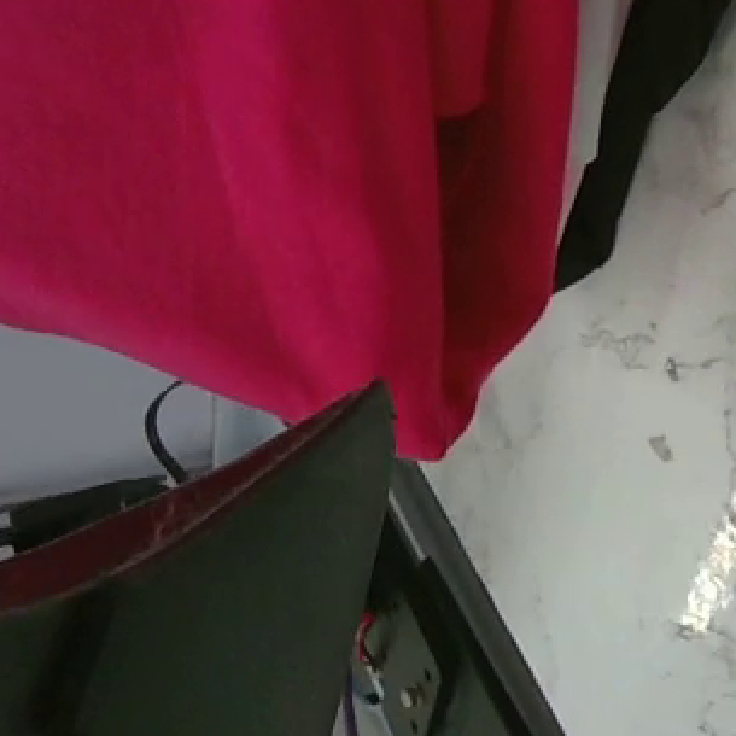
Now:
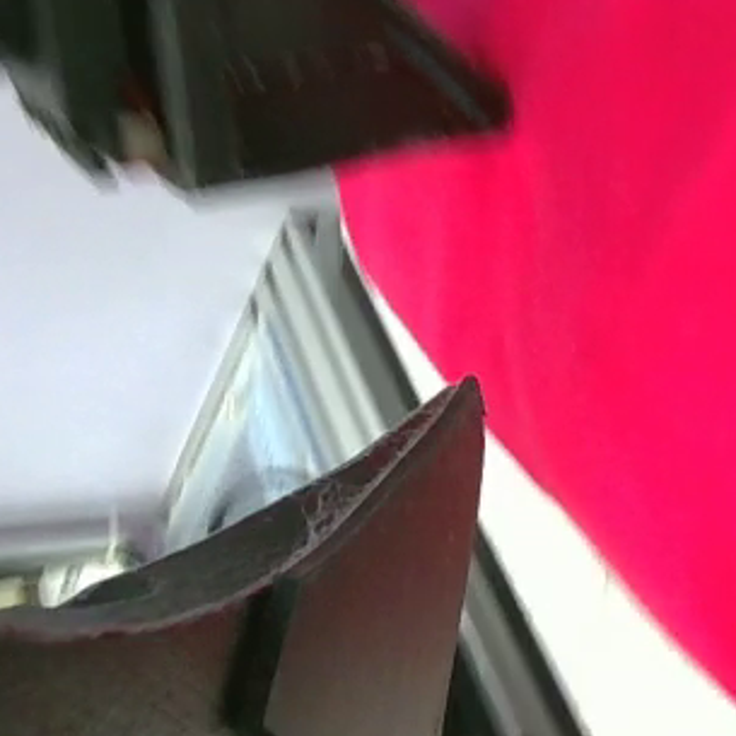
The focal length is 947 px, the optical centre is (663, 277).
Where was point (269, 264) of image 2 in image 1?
hidden
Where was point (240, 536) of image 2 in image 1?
on the gripper
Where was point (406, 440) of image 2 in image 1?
on the gripper
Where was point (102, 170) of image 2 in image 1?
out of view
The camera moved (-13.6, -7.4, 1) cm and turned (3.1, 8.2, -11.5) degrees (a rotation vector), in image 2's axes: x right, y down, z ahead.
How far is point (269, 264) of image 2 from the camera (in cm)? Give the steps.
Match in image 1: hidden, so can't triangulate
Depth by eye ≈ 61.3 cm
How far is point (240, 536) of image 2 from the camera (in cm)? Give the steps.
Match in image 1: it moves with the camera, so can't triangulate
Depth by eye ≈ 8.9 cm
